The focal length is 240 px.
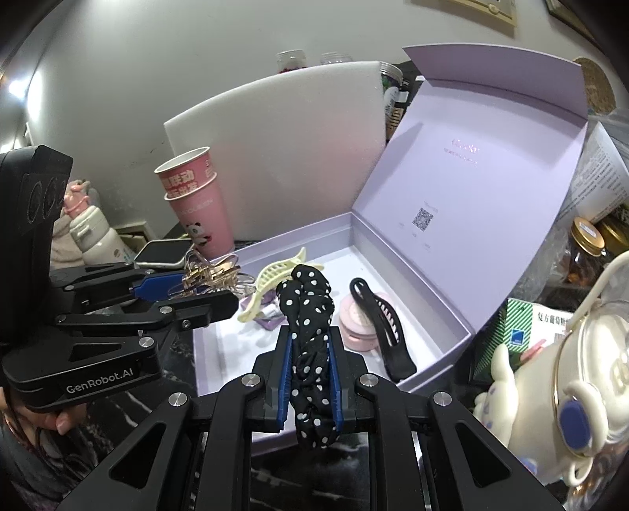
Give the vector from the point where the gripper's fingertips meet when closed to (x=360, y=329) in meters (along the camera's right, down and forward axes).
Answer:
(0.045, 0.019, 0.082)

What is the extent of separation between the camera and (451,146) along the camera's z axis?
0.19 metres

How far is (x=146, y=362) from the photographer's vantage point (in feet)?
0.25

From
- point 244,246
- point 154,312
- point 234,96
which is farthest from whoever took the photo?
point 244,246

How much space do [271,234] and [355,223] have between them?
0.14 metres

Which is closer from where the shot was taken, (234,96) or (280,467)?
(280,467)

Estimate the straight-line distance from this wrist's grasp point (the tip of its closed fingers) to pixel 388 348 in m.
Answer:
0.09

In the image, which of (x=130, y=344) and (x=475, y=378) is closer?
(x=130, y=344)

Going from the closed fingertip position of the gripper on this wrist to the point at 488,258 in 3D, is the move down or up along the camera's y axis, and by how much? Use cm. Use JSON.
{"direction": "up", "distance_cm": 4.4}

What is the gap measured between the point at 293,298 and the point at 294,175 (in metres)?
0.23

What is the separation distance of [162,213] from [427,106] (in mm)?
918

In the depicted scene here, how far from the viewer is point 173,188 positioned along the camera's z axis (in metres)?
0.28

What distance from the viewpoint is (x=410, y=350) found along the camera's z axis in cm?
21.7

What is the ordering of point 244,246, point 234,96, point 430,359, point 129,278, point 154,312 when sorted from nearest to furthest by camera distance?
1. point 154,312
2. point 129,278
3. point 430,359
4. point 234,96
5. point 244,246

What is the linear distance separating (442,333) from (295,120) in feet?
0.94

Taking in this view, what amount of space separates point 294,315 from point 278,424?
0.06 m

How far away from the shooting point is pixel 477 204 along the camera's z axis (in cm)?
16.7

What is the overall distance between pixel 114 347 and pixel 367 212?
0.28 meters

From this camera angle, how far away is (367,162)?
28.5 centimetres

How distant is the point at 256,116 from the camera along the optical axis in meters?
0.26

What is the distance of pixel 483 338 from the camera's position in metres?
0.17

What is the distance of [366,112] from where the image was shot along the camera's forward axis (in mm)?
239

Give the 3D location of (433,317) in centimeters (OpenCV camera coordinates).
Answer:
(11.8, 4.7, 20.7)

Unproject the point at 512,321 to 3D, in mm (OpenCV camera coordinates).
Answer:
(152, 40, 132)

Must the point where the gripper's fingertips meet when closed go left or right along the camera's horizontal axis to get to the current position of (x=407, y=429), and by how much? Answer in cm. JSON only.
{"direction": "right", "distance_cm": 2.6}

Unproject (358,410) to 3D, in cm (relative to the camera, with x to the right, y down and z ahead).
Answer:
(1.6, 4.6, 6.8)

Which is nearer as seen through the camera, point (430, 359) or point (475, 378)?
point (475, 378)
